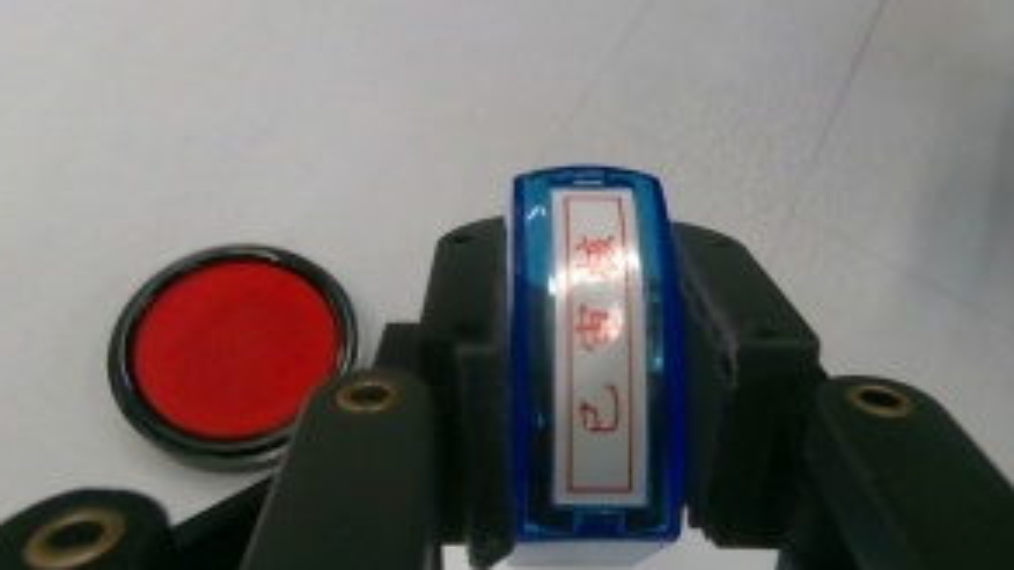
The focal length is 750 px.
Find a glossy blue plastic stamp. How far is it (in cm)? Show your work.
Pixel: (595, 272)
Endpoints: (597, 168), (597, 561)
Size in the image = 561 − 168 = 393 px
True size ≈ 5.4 cm
Distance = focal length × true size / size in the image = 750 × 5.4 / 393 = 10.3 cm
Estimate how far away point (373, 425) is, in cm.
7.4
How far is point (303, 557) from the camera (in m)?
0.058
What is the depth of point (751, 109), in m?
0.307
